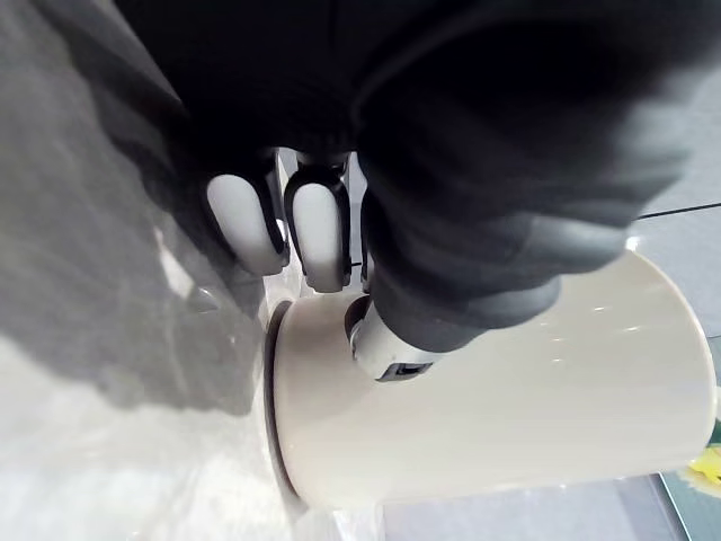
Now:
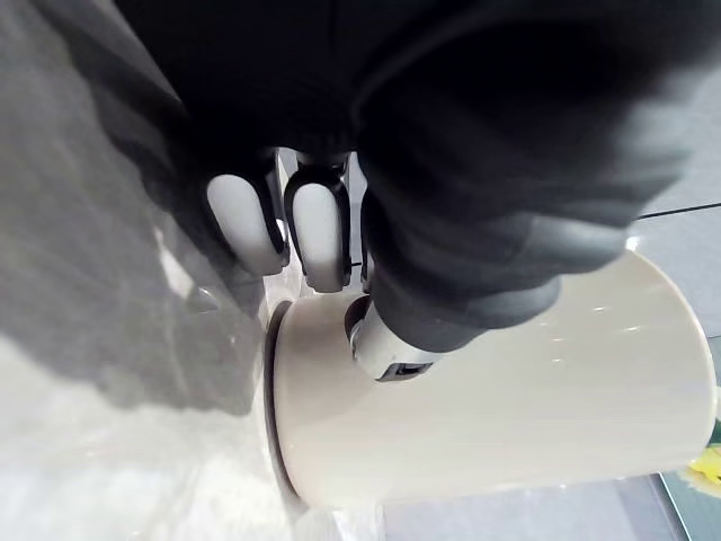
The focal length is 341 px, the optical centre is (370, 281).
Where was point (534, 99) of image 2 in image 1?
on the gripper
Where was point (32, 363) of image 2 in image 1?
on the gripper
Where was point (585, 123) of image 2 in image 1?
on the gripper
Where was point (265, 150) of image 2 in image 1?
on the gripper
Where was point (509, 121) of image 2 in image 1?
on the gripper
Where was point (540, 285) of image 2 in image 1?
on the gripper
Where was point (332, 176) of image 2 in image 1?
on the gripper
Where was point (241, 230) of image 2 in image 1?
moved
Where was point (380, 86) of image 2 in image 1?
on the gripper
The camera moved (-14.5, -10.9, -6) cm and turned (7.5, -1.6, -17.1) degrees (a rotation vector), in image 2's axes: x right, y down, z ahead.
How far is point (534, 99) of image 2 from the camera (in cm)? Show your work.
Same point in image 1: it moves with the camera, so can't triangulate
Depth by eye ≈ 4.4 cm
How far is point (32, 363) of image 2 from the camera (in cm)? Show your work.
Same point in image 1: it moves with the camera, so can't triangulate
Depth by eye ≈ 4.7 cm
